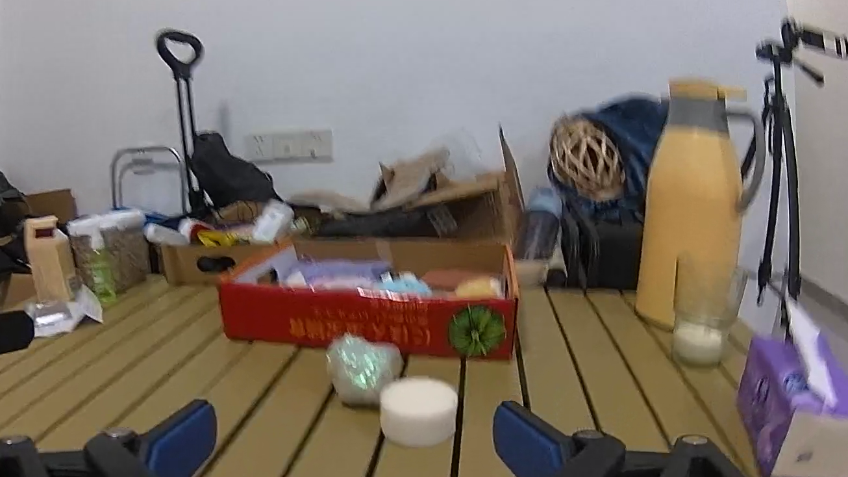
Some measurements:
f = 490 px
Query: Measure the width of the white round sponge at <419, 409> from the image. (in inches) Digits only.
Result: 2.3
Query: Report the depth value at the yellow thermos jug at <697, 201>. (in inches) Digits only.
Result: 17.9
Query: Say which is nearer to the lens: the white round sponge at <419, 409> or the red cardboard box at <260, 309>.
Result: white round sponge
